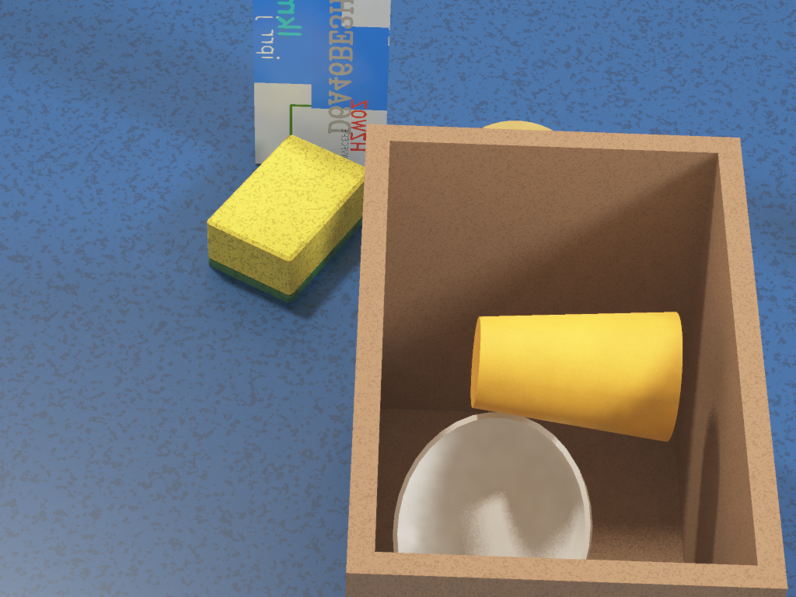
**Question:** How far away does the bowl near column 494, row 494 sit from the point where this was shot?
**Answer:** The bowl near column 494, row 494 lies at roughly 4.3 ft from the camera.

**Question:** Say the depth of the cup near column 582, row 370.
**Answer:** The photo places the cup near column 582, row 370 at a depth of 4.1 ft.

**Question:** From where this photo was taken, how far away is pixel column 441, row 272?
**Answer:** Pixel column 441, row 272 lies at roughly 4.6 ft from the camera.

